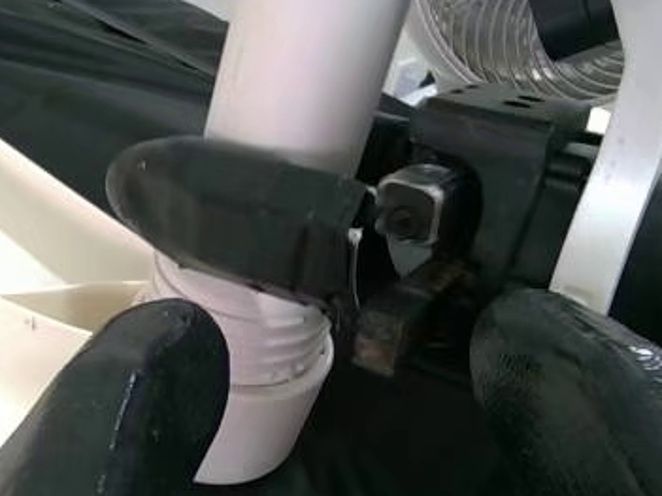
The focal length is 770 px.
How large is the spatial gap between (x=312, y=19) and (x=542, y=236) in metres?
0.059

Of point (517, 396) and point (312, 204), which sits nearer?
point (517, 396)

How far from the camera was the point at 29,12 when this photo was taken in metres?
0.445

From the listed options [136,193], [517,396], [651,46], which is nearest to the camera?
[517,396]

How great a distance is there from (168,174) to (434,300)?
56mm

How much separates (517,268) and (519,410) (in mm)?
51

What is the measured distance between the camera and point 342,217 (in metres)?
0.128

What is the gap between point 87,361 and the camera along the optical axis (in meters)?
0.074

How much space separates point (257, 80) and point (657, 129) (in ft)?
0.243

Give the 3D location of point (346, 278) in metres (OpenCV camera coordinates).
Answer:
(0.002, 0.005, 0.132)

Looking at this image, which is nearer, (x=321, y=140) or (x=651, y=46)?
(x=651, y=46)

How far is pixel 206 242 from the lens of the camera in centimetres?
14.5

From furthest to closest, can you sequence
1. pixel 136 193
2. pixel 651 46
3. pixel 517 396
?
pixel 136 193
pixel 651 46
pixel 517 396

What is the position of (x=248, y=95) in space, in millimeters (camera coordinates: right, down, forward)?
(-17, -31, 156)

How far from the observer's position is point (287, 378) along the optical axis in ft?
0.619

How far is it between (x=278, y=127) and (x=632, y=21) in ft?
0.219

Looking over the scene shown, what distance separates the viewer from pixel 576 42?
12.7 centimetres

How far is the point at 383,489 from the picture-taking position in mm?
207

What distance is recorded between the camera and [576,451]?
73mm

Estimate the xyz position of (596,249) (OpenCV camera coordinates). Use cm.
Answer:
(4.0, 0.0, 12.0)

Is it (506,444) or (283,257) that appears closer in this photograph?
(506,444)

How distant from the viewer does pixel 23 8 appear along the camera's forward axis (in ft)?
1.473
